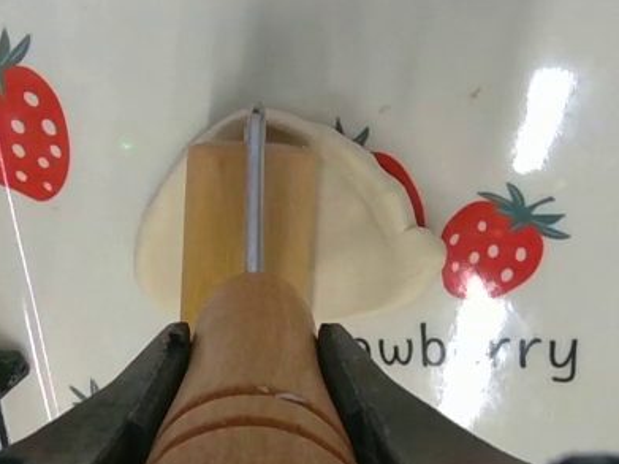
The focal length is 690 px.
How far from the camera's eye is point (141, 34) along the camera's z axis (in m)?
0.24

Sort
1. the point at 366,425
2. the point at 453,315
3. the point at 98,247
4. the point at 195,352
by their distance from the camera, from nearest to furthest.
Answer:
the point at 366,425 < the point at 195,352 < the point at 453,315 < the point at 98,247

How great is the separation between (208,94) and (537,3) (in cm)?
10.7

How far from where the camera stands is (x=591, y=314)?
230 millimetres

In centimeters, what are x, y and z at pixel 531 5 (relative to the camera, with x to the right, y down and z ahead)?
(6.5, -6.6, 20.8)

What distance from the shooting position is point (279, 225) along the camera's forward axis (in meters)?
0.21

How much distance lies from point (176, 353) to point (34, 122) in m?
0.17

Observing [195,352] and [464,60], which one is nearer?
[195,352]

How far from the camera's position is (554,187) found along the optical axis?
0.22m

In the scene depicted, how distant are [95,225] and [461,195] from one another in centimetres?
13.7

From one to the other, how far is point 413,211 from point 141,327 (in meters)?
0.12

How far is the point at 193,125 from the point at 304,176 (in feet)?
0.17

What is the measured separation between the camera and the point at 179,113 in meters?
0.24

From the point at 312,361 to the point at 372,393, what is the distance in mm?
22

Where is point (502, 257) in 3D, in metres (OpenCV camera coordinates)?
(0.063, 0.008, 0.230)

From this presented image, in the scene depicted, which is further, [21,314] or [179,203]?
[21,314]

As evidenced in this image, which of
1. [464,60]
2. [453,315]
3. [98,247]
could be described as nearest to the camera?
[464,60]

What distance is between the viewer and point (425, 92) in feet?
0.72

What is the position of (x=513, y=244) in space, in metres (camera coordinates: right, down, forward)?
(0.066, 0.004, 0.228)

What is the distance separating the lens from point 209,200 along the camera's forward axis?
8.23 inches

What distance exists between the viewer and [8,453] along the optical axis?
3.05 inches

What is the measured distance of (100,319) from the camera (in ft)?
0.90

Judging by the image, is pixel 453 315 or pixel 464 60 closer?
pixel 464 60
